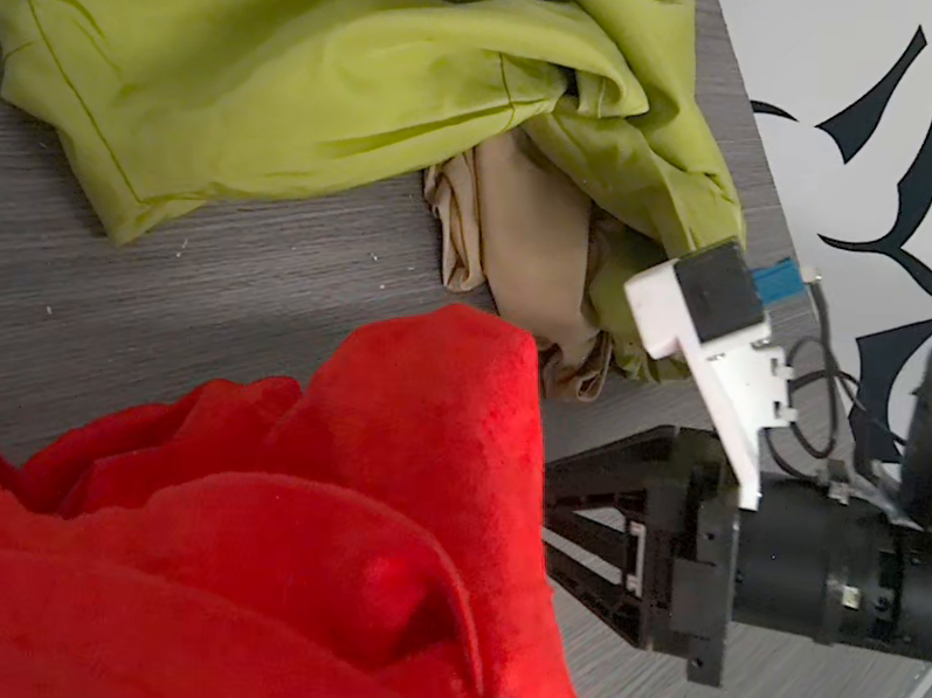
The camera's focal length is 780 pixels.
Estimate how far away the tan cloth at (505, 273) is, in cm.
42.9
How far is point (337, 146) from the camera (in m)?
0.33
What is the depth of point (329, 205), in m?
0.39
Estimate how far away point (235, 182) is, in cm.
31.3
